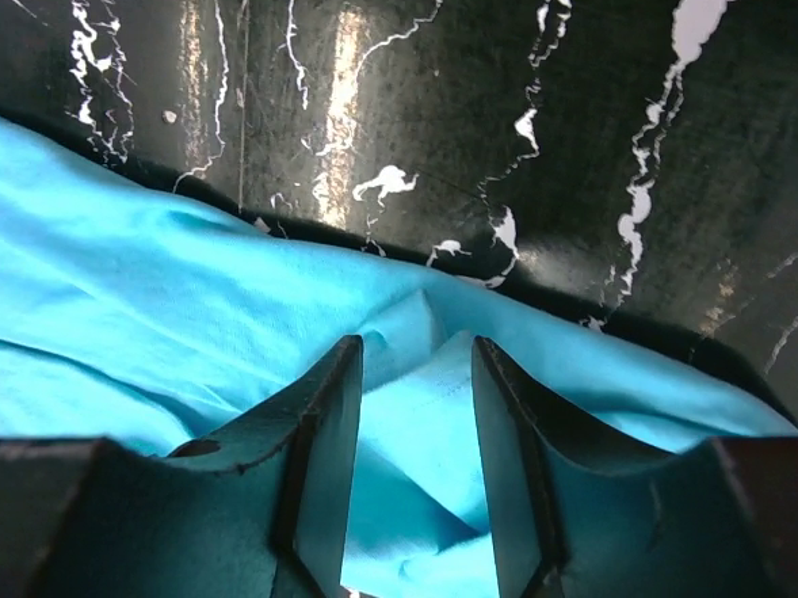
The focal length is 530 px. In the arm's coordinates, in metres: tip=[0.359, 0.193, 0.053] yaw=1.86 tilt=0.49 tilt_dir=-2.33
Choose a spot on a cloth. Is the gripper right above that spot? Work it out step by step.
Cloth: pixel (147, 316)
Where the gripper would land: (438, 301)
Error right in the picture ≈ -0.119 m
Error up in the picture ≈ -0.021 m
Picture right, in the arm's axes = (cos(yaw), sin(yaw)) = (cos(1.86), sin(1.86)) = (-0.285, 0.958)
Picture up, in the arm's axes = (-sin(yaw), cos(yaw)) = (-0.958, -0.285)
Move = error right · picture right + error up · picture up = -0.119 · (-0.285, 0.958) + (-0.021) · (-0.958, -0.285) = (0.054, -0.108) m
Target = tip + move = (0.359, 0.193) + (0.054, -0.108) = (0.413, 0.085) m
Distance to move = √(0.054² + (-0.108)²) = 0.121 m
Lined up (within 0.02 m)? 0.121 ≥ 0.02, so no
